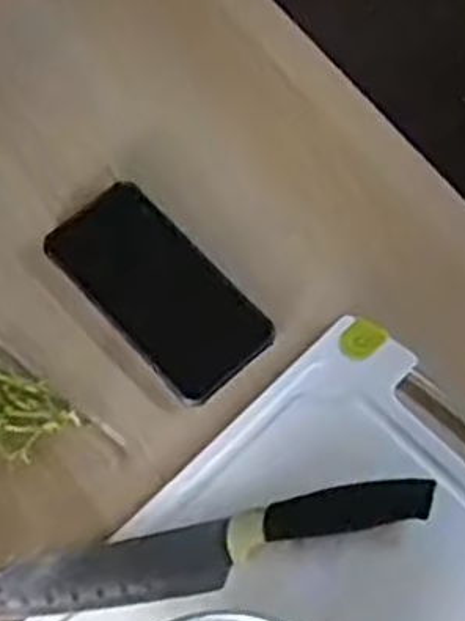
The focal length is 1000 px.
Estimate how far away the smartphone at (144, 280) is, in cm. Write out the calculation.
Opposite edges: (82, 206), (238, 373)
True size across the view ≈ 15.7 cm
Size in pixels = √((238 − 82)² + (373 − 206)²) = 229 px
Depth = focal length × true size ÷ size in pixels = 1000 × 15.7 ÷ 229 = 68.6 cm
